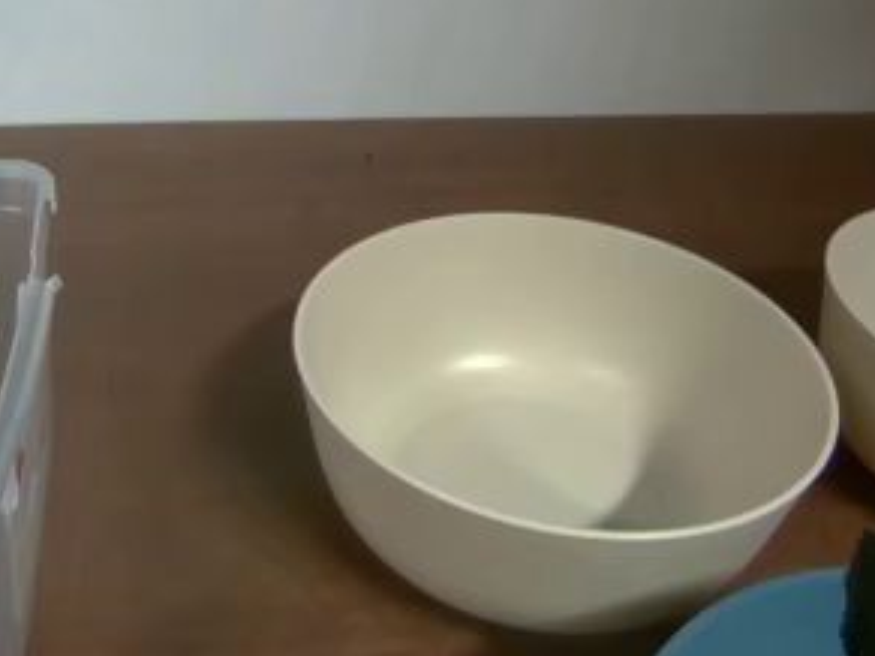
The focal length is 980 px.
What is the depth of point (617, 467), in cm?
35.7
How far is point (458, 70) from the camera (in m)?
0.637
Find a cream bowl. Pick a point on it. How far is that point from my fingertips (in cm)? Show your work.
Where the fingertips would meet: pixel (323, 593), depth ≈ 9.5 cm
Cream bowl: pixel (569, 392), depth ≈ 38.7 cm
Forward = object depth − fingertip depth = 38.7 − 9.5 = 29.2 cm
Right of the fingertips ≈ 9.7 cm
Down from the fingertips ≈ 2.8 cm
Distance = √(forward² + right² + down²) = √(29.2² + 9.7² + 2.8²) = 30.9 cm
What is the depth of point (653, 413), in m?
0.365
